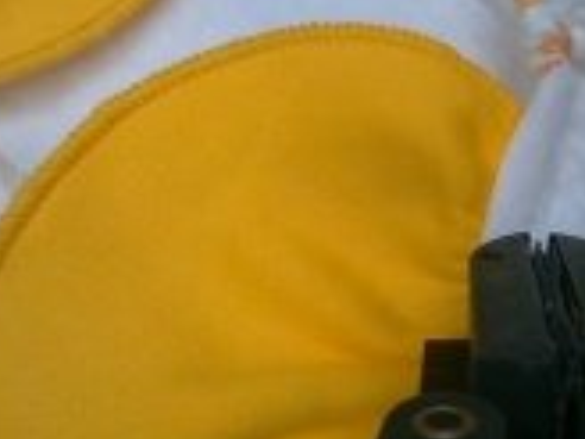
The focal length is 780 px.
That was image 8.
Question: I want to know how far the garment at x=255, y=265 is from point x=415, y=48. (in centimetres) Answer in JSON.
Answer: {"result_cm": 3.4}

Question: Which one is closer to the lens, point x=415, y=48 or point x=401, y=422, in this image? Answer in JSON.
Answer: {"result": "point x=401, y=422"}

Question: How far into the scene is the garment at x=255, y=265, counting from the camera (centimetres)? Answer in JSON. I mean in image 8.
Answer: {"result_cm": 9.7}

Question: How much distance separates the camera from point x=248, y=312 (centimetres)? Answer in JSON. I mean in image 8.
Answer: {"result_cm": 9.5}

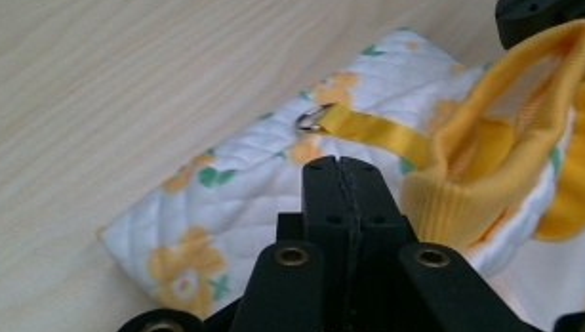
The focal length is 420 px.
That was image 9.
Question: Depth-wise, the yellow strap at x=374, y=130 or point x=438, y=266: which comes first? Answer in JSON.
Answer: {"result": "point x=438, y=266"}

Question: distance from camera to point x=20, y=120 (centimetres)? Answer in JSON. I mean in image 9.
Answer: {"result_cm": 19.2}

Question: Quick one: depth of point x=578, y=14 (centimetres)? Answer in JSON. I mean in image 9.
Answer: {"result_cm": 15.4}

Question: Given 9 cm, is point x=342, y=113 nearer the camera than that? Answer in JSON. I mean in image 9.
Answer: {"result": false}

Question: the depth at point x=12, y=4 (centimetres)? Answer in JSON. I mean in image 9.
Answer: {"result_cm": 22.6}

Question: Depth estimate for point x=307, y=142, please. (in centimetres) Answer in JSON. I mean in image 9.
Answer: {"result_cm": 17.2}

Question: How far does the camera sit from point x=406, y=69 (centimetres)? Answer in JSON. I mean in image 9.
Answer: {"result_cm": 21.2}

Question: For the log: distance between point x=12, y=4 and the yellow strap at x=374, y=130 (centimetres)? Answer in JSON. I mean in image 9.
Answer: {"result_cm": 20.5}

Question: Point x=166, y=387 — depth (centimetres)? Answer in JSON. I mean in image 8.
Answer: {"result_cm": 9.3}

